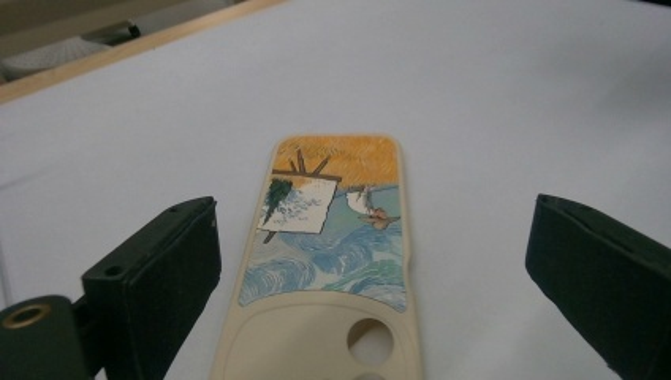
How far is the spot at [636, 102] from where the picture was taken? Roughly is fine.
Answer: ~24 centimetres
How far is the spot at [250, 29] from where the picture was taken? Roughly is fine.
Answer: ~36 centimetres
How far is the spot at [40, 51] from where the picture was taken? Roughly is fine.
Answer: ~148 centimetres
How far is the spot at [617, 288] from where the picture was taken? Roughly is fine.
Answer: ~6 centimetres
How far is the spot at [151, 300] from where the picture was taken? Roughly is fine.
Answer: ~6 centimetres
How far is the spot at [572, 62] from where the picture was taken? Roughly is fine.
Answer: ~28 centimetres
